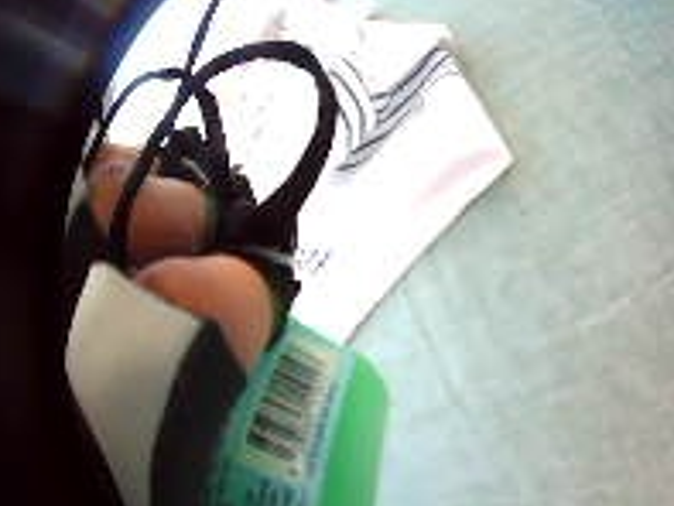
Point (402, 302) vs point (603, 278): how much deeper into the scene is the first? Report lengths in cm. -> 9.9
Point (443, 487) vs point (634, 117): how much deeper into the scene is the first? Report lengths in cm. -> 8.0
How far is point (443, 487) located from point (402, 302)? Report lengths in cm. -> 13.1
distance from point (477, 128) to point (634, 117)? Report lengths in cm. -> 7.6
farther from camera: point (480, 56) or point (521, 42)? -> point (480, 56)
Estimate the distance between the camera and point (477, 128). Report lengths in cm. -> 11.9
distance from point (521, 42) to point (480, 56)? Report lengths in cm. -> 2.8
